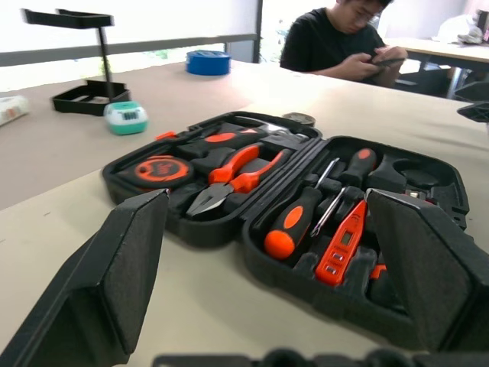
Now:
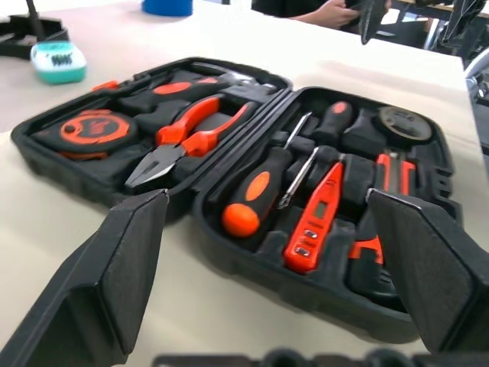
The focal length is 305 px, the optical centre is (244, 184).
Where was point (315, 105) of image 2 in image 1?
[343, 152]
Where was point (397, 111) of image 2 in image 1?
[418, 157]
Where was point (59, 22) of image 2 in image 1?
[123, 84]
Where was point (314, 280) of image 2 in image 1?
[340, 290]
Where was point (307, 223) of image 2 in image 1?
[335, 248]
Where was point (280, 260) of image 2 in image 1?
[312, 275]
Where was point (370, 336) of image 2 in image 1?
[389, 343]
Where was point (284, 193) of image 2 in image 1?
[315, 224]
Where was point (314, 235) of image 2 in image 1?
[340, 258]
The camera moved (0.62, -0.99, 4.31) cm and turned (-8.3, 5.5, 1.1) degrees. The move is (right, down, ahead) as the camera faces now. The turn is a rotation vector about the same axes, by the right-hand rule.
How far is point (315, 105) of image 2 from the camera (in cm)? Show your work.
Same point in image 1: (343, 152)
Lens distortion: small
Corrected for the turn = (343, 152) rotated by (8.3, -5.5, -1.1) degrees = (313, 106)
Shift in x = 313 - 315 = -2 px, too small to triangulate
Depth ≈ 30.8 cm
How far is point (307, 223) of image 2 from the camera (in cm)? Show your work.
Same point in image 1: (335, 248)
Lens distortion: small
Corrected for the turn = (335, 248) rotated by (8.3, -5.5, -1.1) degrees = (303, 201)
Shift in y = 201 - 223 = -22 px
Pixels from centre = 201 - 184 = 17 px
Depth = (focal length × move down - pixels from centre × move ahead) / shift = (305 × (-0.99) - 17 × 4.31) / (-22) = (-301.95 - 73.27) / (-22) = -375.22 / (-22) = 17.1 cm
